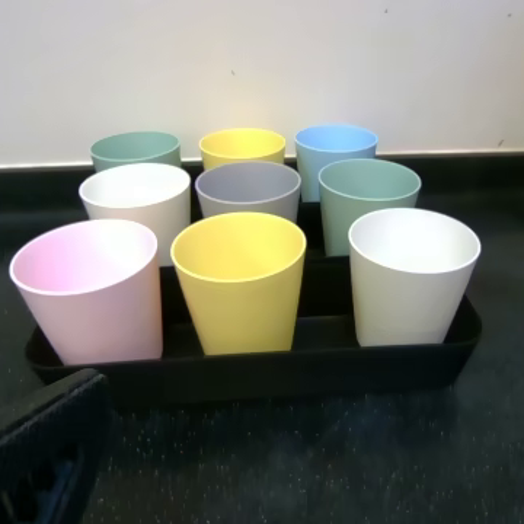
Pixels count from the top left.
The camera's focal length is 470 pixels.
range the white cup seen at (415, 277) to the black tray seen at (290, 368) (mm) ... 91
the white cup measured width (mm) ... 65
